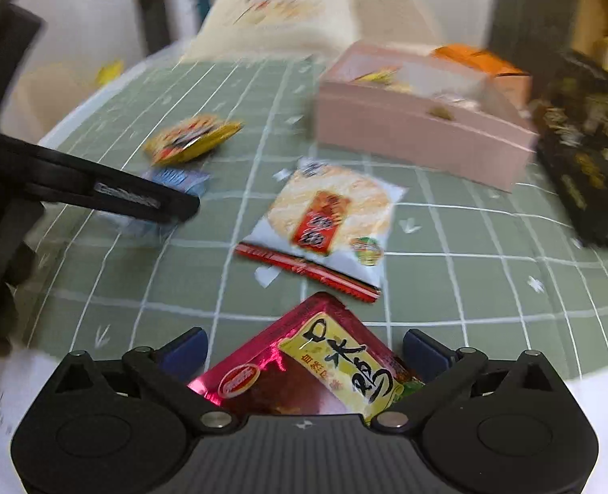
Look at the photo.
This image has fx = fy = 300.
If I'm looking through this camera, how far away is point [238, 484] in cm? 3.7
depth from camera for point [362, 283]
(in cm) 16.2
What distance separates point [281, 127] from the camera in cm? 29.0
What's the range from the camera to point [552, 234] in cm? 19.9
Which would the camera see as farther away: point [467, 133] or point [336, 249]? point [467, 133]
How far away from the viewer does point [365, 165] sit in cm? 24.8
